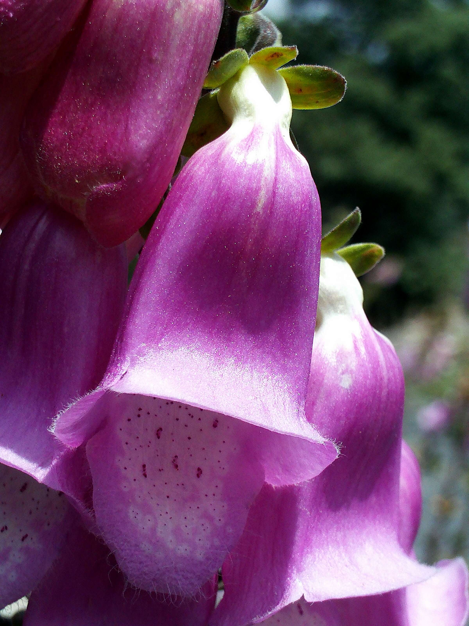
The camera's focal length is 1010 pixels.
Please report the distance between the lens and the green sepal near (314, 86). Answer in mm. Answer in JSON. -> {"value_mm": 101}
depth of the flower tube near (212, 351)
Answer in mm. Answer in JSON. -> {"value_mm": 87}
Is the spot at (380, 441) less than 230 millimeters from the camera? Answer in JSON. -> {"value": true}
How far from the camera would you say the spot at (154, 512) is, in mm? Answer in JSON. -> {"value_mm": 90}
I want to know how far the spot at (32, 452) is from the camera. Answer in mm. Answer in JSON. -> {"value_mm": 88}
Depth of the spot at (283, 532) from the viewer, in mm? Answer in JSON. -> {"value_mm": 95}
